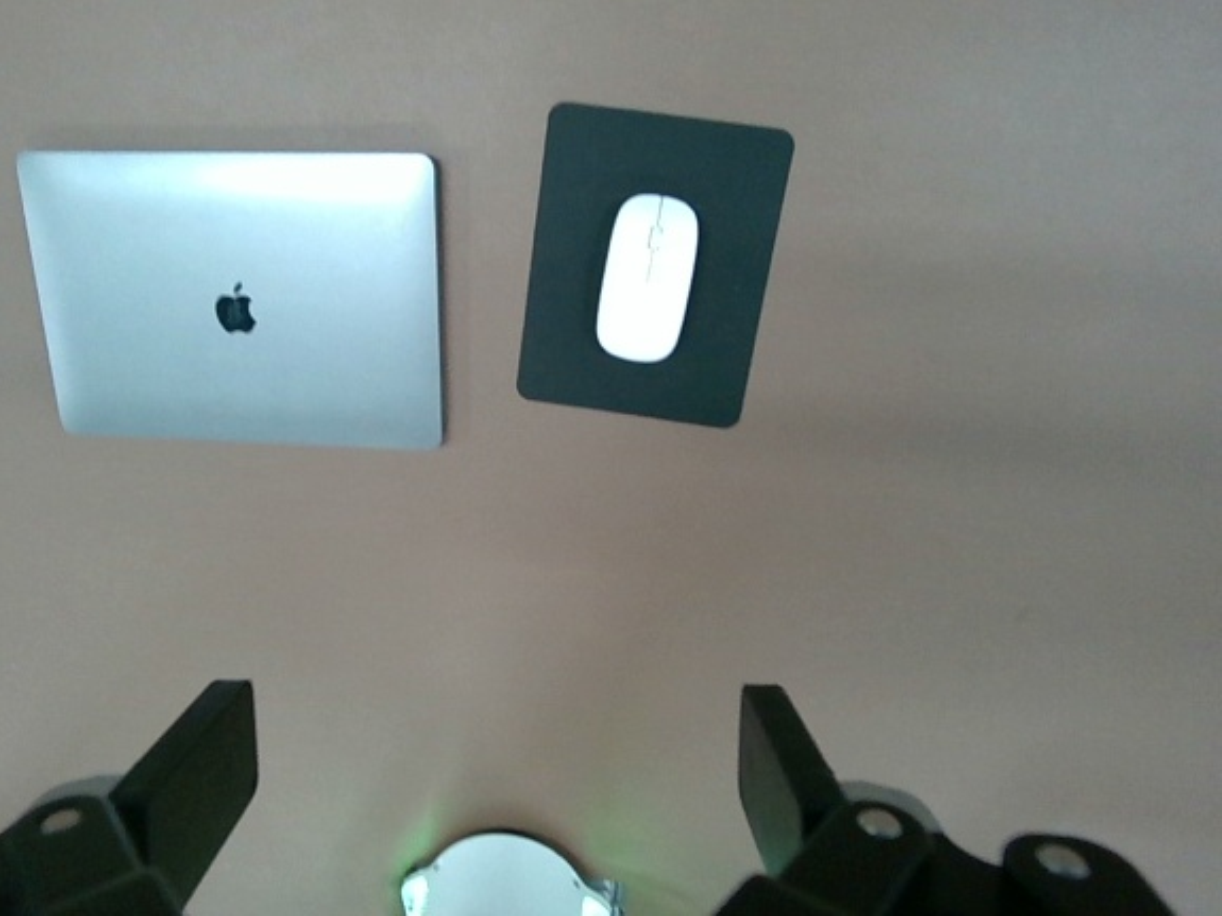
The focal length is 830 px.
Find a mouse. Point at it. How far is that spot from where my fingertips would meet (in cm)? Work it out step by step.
Where the fingertips would meet: pixel (497, 726), depth ≈ 16.4 cm
Mouse: pixel (647, 277), depth ≈ 55.5 cm
Ahead = object depth − fingertip depth = 55.5 − 16.4 = 39.1 cm
Right of the fingertips ≈ 7.7 cm
Down from the fingertips ≈ -15.5 cm
Distance = √(ahead² + right² + down²) = √(39.1² + 7.7² + (-15.5)²) = 42.8 cm
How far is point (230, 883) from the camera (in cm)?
77.4
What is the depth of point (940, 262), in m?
0.558
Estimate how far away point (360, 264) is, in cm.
58.4
